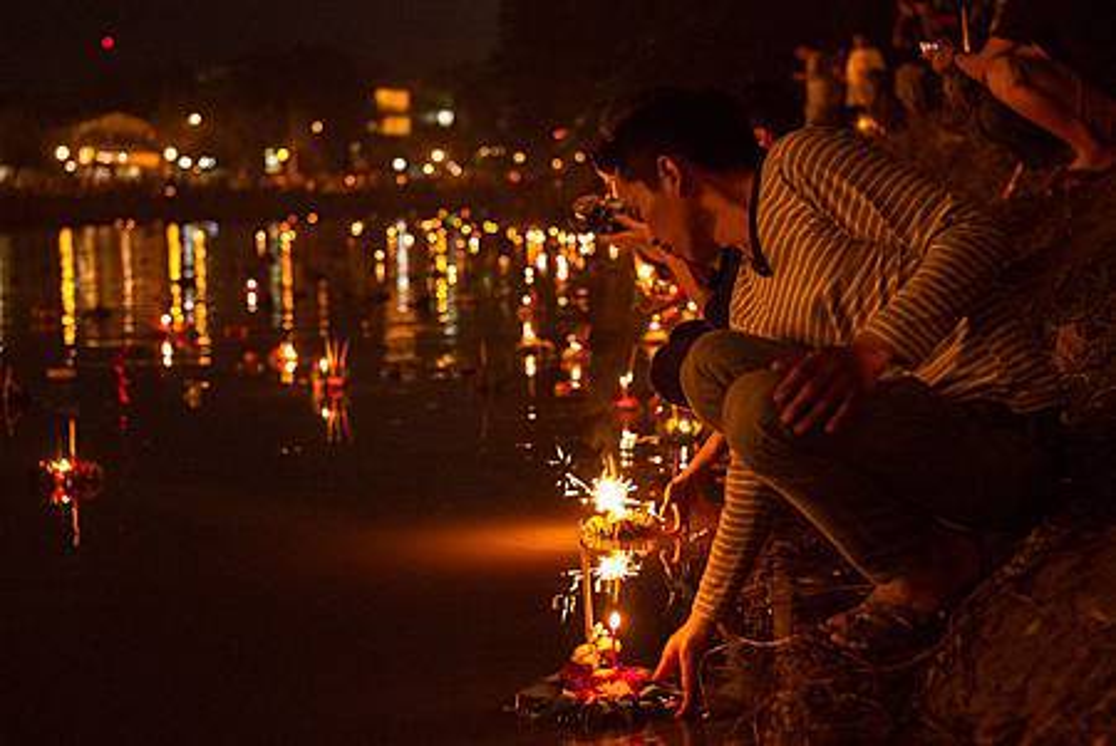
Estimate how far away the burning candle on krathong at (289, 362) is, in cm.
1460.2
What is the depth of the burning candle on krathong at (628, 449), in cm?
978.1
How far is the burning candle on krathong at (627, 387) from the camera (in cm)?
1114.8
